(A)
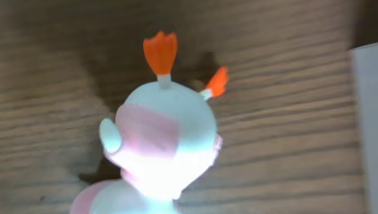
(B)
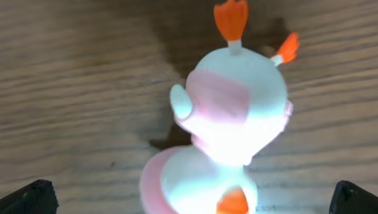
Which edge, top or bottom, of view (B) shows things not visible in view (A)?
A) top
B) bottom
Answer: B
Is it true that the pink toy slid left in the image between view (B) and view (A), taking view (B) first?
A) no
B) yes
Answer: B
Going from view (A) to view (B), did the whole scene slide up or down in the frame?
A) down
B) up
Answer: B
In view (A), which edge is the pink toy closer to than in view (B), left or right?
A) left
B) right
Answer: A
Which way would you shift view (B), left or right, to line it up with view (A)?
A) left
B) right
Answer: A
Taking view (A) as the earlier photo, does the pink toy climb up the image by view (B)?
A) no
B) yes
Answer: B
